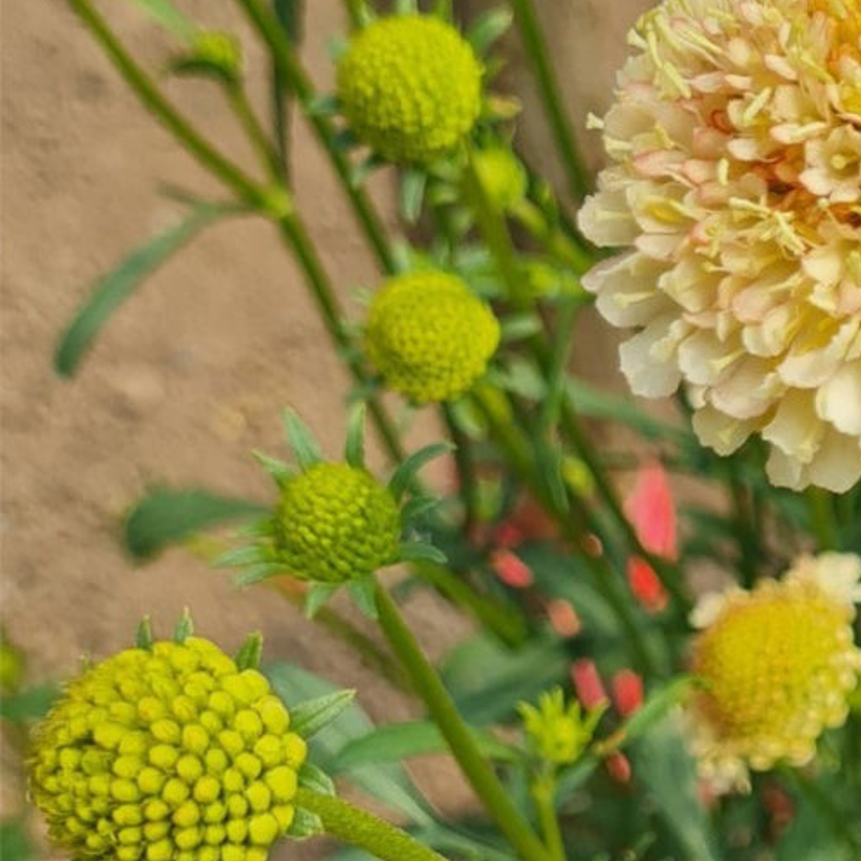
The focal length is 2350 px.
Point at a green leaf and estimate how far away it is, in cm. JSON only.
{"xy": [130, 282], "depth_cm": 32.6}
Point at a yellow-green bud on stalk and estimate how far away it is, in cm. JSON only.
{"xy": [168, 775], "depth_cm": 19.3}
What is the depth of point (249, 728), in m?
0.20
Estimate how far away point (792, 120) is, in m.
0.20
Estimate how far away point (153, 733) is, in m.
0.19
